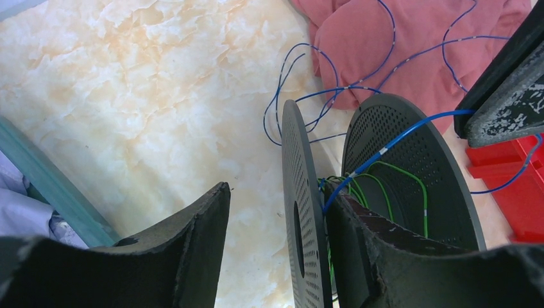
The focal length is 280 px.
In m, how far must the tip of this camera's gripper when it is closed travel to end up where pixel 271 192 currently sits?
0.159

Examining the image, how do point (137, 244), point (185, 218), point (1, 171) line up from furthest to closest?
point (1, 171) → point (185, 218) → point (137, 244)

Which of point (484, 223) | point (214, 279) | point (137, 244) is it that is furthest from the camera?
point (484, 223)

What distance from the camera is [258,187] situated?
30.7cm

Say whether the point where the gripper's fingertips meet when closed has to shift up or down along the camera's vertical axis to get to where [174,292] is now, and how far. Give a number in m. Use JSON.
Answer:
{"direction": "down", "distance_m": 0.016}

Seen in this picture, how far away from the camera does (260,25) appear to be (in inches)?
13.19

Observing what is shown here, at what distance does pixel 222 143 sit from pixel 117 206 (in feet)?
0.436

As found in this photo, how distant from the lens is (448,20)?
0.279 meters

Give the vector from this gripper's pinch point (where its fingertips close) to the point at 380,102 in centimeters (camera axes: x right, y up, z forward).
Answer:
(6.8, 5.3, 3.1)

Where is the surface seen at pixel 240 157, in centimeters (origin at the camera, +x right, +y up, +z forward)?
(-4.1, -0.4, 31.1)

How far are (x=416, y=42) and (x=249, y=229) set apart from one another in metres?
0.255

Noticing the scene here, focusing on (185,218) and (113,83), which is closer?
(185,218)

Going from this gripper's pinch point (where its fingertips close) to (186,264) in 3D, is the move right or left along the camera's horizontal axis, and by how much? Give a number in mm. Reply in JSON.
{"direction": "left", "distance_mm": 26}

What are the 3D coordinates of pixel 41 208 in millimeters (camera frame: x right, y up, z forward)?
(-212, -50, 247)

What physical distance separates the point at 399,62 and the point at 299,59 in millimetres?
113

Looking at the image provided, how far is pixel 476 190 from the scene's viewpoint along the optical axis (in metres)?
0.313

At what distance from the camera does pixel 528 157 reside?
23.7cm

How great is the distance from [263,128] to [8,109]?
29.1 centimetres

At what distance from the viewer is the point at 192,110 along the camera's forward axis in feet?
1.040

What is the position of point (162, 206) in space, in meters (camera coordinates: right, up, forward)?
(-0.124, -0.057, 0.300)

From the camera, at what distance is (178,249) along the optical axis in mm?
74

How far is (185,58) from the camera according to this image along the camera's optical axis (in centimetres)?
32.6

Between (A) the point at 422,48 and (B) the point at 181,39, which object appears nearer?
(A) the point at 422,48

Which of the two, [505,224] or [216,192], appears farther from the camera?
[505,224]

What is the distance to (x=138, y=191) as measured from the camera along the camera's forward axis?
0.302m

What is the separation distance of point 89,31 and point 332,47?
11.31 inches

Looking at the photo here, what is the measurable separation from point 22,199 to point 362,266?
300mm
